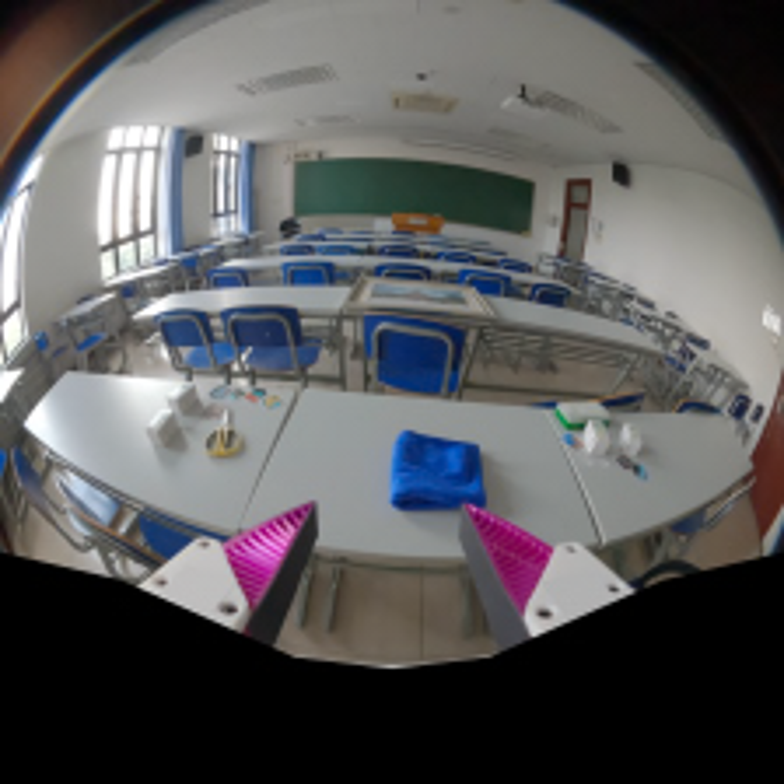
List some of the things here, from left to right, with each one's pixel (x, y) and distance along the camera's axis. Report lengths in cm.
1. blue chair: [187, 334], 122.6 cm
2. blue chair: [222, 278], 190.5 cm
3. blue chair: [267, 341], 126.7 cm
4. blue chair: [299, 274], 203.0 cm
5. orange wooden podium: [404, 222], 518.8 cm
6. blue chair: [411, 271], 190.0 cm
7. blue chair: [418, 355], 115.9 cm
8. blue folded towel: [428, 474], 49.1 cm
9. green chalkboard: [463, 194], 554.6 cm
10. blue chair: [495, 285], 200.2 cm
11. blue chair: [551, 295], 195.0 cm
12. brown door: [579, 190], 435.5 cm

